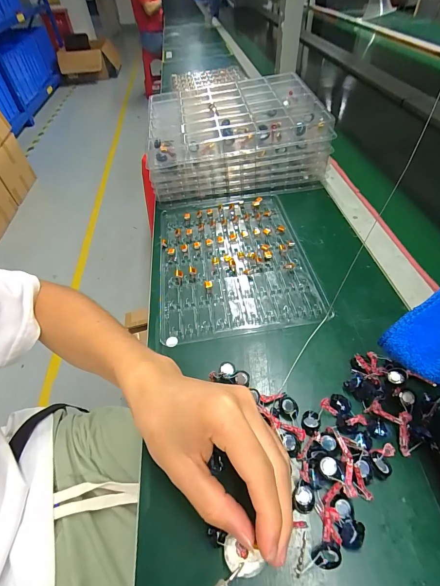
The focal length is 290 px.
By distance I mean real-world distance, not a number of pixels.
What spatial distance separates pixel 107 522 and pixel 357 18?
7.749 feet

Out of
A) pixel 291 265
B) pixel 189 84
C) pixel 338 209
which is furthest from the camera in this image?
pixel 189 84

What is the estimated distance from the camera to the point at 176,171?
47.0 centimetres

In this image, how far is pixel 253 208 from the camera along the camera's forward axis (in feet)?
1.544

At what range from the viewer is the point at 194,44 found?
5.136 ft

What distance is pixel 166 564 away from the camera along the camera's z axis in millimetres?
218

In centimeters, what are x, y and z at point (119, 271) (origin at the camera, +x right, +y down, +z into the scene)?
(-64.6, -14.1, 188.4)

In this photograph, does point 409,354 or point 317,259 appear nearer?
point 409,354

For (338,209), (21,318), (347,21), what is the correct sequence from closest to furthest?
(21,318) → (338,209) → (347,21)

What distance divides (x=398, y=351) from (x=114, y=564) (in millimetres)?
377

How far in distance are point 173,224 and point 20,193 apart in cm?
198.2

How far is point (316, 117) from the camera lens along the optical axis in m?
0.466

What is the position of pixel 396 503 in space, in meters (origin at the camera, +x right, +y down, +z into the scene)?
(0.133, 0.159, 0.217)

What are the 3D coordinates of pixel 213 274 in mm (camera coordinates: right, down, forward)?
(-9, -25, 386)

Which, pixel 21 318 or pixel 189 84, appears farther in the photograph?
pixel 189 84

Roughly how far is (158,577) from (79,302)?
0.266 m

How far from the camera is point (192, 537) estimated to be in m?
0.227

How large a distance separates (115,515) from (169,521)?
6.61 inches

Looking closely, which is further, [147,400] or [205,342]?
[205,342]

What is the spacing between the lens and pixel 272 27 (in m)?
1.823

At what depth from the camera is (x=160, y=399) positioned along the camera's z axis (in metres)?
0.208

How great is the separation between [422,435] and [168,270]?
32.6cm

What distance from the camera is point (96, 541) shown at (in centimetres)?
33.3
